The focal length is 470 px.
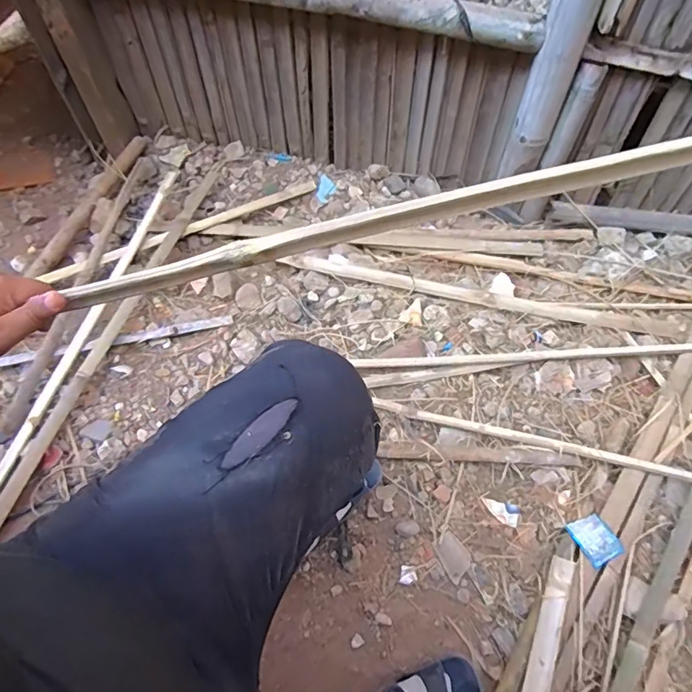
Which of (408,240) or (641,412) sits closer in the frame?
(641,412)

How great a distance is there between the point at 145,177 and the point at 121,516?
99.9 cm

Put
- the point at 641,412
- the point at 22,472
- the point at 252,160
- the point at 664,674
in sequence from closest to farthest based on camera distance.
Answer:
1. the point at 664,674
2. the point at 22,472
3. the point at 641,412
4. the point at 252,160

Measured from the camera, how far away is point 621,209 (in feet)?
3.525

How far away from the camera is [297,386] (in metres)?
0.431

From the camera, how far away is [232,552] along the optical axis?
40.3 centimetres

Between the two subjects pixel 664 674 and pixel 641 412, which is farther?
pixel 641 412

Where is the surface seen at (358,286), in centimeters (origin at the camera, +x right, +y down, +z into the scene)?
(2.8, -13.2, 103.9)

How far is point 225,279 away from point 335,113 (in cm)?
46.5

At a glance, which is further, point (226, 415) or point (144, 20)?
point (144, 20)

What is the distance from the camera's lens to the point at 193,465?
16.29 inches

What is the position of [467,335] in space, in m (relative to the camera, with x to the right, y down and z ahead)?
(0.253, -0.022, 0.973)

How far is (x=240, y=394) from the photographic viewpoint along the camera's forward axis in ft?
1.433

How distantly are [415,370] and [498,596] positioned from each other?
41.3 cm

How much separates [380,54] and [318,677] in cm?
111.3

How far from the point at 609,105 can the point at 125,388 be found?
1081 millimetres

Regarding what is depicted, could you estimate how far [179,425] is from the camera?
0.450 m

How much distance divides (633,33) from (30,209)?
51.45 inches

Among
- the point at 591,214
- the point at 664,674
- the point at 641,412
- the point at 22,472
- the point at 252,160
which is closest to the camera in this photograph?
the point at 664,674

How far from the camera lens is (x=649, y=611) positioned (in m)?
0.716

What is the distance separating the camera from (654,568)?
0.760m

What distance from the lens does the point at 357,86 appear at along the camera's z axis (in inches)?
39.99

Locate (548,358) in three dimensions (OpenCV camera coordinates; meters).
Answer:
(0.405, 0.025, 0.938)
